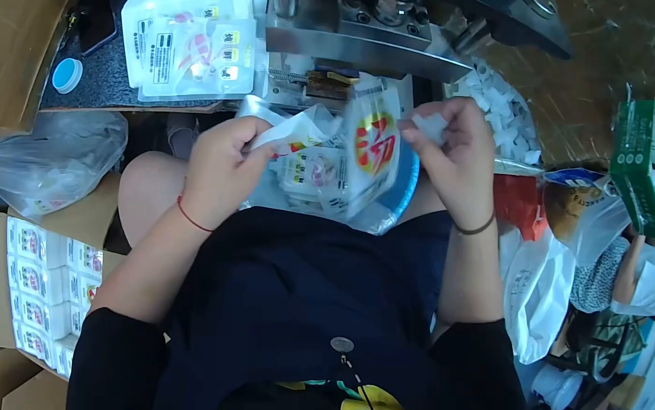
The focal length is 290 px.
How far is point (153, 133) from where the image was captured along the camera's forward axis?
0.838 meters

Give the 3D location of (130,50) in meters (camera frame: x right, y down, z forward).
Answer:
(-0.273, -0.218, 0.294)

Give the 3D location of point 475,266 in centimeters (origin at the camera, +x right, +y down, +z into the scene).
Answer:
(17.5, 7.3, 30.2)

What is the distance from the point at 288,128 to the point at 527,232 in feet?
2.294

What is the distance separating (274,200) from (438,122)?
0.415m

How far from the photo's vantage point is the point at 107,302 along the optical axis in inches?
10.51

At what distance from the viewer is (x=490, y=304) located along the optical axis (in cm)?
32.4

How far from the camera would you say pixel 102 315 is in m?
0.260

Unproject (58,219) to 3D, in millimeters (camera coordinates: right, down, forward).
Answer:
(-847, 68, 622)

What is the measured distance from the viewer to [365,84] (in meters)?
0.325

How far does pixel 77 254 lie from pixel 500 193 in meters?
1.283

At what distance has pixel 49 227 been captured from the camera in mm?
615

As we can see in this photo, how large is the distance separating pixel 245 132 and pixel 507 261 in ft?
2.941

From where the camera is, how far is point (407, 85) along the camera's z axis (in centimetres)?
40.2

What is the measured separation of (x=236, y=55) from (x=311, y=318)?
348 mm

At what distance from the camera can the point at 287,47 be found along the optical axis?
0.956 ft

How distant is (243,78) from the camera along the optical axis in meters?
0.351
